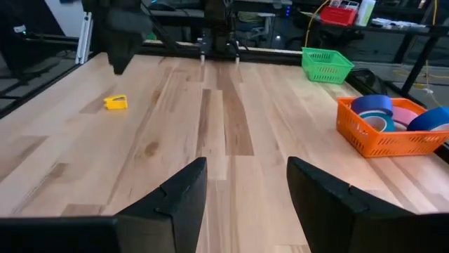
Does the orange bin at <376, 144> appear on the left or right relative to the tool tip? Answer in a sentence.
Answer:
In the photo, the orange bin at <376, 144> is found to the right of the gripper.
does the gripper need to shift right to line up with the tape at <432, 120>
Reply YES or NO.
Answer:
YES
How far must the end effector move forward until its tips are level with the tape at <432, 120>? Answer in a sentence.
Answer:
The fingertips would come level with the tape at <432, 120> after a forward move of 21.9 cm.
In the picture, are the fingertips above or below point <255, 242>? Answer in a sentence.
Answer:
In the picture, the fingertips are above point <255, 242>.
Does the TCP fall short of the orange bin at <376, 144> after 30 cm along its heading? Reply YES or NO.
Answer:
NO
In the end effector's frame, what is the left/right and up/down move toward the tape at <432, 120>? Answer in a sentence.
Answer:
To center the tape at <432, 120> on the tool axis, the gripper moves 28.9 cm right and 5.3 cm down.
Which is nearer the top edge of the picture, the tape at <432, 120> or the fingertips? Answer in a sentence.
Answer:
The tape at <432, 120> is closer to the top edge than the fingertips.
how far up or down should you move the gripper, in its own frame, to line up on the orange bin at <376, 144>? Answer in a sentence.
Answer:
The gripper's vertical error to the orange bin at <376, 144>, expressed in its own frame, is 8.8 cm down.
